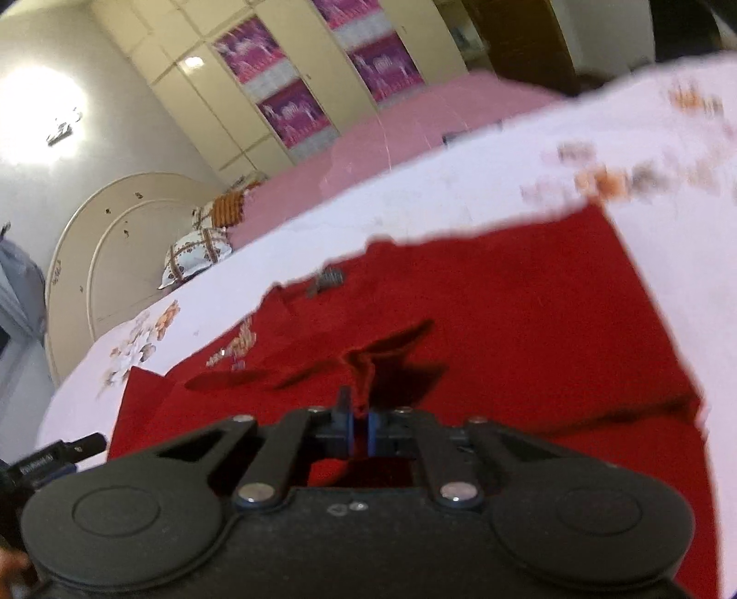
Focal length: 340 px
<question>For the log: distance between the spot at pixel (x=198, y=140) and the spot at pixel (x=515, y=54) in centimetres?</question>
<answer>The estimated distance from the spot at pixel (x=515, y=54) to the spot at pixel (x=198, y=140) is 275 centimeters.</answer>
<question>Is the spot at pixel (x=564, y=122) less than 50 centimeters out from the lens?</question>
<answer>yes</answer>
<question>distance the spot at pixel (x=564, y=122) and the spot at pixel (x=96, y=287)
Give it in centimetres.</question>
<answer>As the crow flies, the spot at pixel (x=564, y=122) to the spot at pixel (x=96, y=287) is 170 centimeters.</answer>
<question>Which is at less depth: the spot at pixel (x=96, y=287) or the spot at pixel (x=183, y=114)?</question>
<answer>Of the spot at pixel (x=96, y=287) and the spot at pixel (x=183, y=114), nearest the camera position is the spot at pixel (x=96, y=287).</answer>
